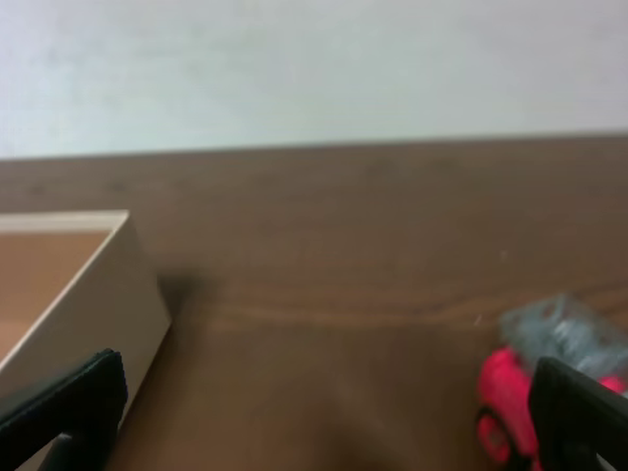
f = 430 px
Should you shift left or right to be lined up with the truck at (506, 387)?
Right, no doubt.
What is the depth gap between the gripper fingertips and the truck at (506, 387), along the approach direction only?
8.3 cm ahead.
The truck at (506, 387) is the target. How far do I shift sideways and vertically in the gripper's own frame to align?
You'd move 8.9 cm to the right and 8.1 cm down.
